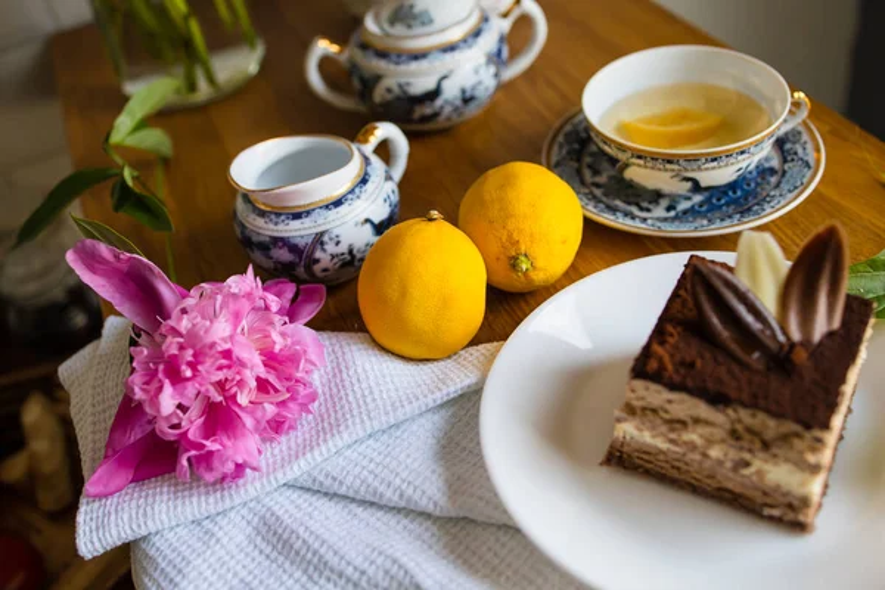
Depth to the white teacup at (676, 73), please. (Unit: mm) 619 mm
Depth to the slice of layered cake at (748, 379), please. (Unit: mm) 441 mm
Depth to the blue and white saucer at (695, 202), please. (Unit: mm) 572 mm
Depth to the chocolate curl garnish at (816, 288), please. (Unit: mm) 449 mm
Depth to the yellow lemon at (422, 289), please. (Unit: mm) 501 mm
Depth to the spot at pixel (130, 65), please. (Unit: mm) 751 mm
